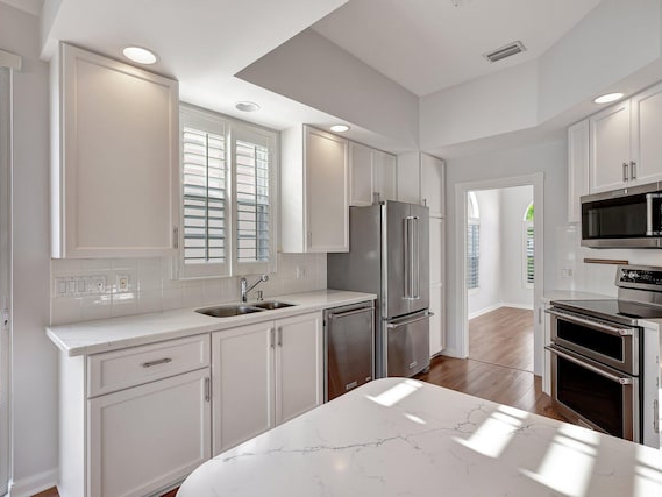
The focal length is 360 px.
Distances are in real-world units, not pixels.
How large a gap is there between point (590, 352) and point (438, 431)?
2.24 meters

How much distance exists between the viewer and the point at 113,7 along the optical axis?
159 cm

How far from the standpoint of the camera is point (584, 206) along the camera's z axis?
2.99 metres

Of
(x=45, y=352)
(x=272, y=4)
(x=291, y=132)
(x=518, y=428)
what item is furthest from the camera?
(x=291, y=132)

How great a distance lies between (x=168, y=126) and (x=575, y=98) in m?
2.88

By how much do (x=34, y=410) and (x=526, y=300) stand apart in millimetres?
7991

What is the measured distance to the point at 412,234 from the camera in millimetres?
3507

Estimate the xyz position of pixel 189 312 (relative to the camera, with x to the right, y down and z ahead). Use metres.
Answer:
(-0.98, 0.44, 2.49)

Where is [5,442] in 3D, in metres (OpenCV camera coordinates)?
(-1.78, 1.06, 1.97)

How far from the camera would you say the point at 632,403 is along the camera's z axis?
2.17m

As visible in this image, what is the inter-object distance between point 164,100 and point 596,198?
322 centimetres

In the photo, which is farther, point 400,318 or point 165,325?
point 400,318

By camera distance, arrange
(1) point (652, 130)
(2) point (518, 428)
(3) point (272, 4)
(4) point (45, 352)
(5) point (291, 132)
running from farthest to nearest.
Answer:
(5) point (291, 132) → (1) point (652, 130) → (4) point (45, 352) → (3) point (272, 4) → (2) point (518, 428)

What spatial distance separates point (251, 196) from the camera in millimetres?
3009

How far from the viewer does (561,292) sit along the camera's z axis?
3.37 meters

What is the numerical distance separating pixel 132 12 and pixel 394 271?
2598mm

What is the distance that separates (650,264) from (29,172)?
4.25 metres

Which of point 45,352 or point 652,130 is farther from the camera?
point 652,130

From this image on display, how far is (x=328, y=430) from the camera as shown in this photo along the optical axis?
86 cm

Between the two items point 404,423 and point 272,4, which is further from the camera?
point 272,4

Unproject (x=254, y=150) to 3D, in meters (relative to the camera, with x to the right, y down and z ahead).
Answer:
(-0.65, -0.82, 3.04)

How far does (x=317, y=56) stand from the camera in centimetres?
276

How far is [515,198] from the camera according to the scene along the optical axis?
25.3ft
